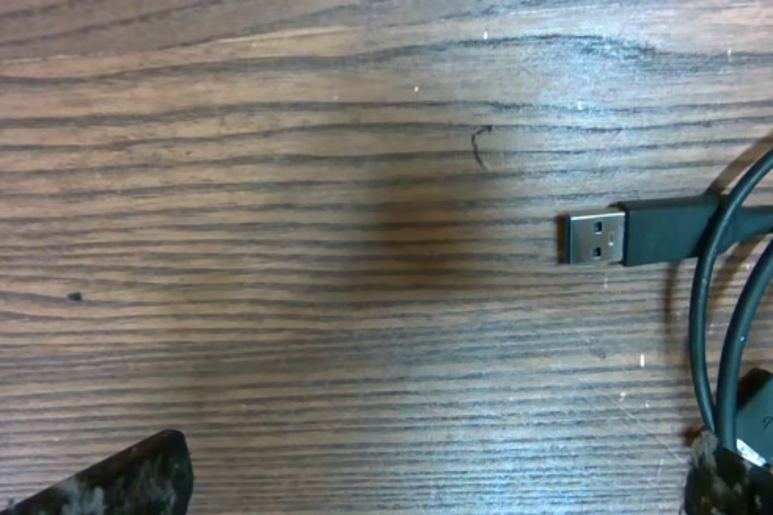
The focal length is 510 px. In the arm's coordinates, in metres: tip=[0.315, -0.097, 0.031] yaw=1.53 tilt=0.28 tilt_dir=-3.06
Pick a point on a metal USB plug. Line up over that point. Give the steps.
Metal USB plug: at (596, 226)
Going straight down, the gripper lands at: (448, 386)
Error right in the image: about 0.034 m
Error up in the image: about 0.042 m
Image right, in the arm's axes = (cos(yaw), sin(yaw)) = (cos(1.53), sin(1.53)) = (0.041, 0.999)
Image up, in the arm's axes = (-sin(yaw), cos(yaw)) = (-0.999, 0.041)
Move = error right * image right + error up * image up = 0.034 * (0.041, 0.999) + 0.042 * (-0.999, 0.041) = (-0.041, 0.036) m
Goal = tip + move = (0.315, -0.097) + (-0.041, 0.036) = (0.274, -0.061) m
Distance to move = sqrt((-0.041)^2 + 0.036^2) = 0.055 m
Lined up before the move (within 0.02 m)? 0.055 >= 0.02, so no
